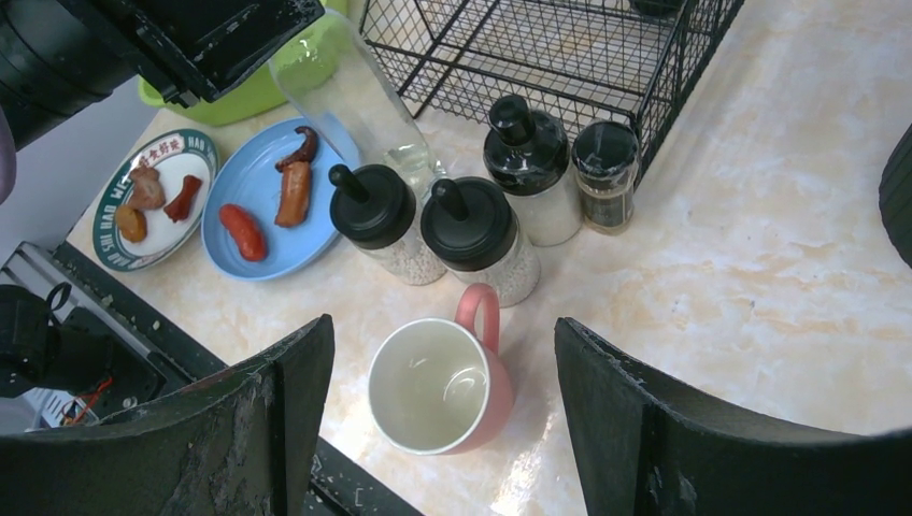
Q1. Determine the vector, in cm, from the camera's origin to the black-lidded jar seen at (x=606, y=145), with components along x right, y up, z backward.
A1. (9.6, 7.4, -29.8)

Q2. I'm trying to figure out where the sausage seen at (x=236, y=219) is compared to the tips of the gripper fingers. Can you give me x, y, z in cm? The axes follow the camera: x right, y up, z backward.
A2. (-23.5, 6.5, -35.2)

Q3. Locate the pink mug in 3D relative to the camera. Output x, y, z in cm, where the axes are x right, y up, z backward.
A3. (-1.4, -9.5, -35.9)

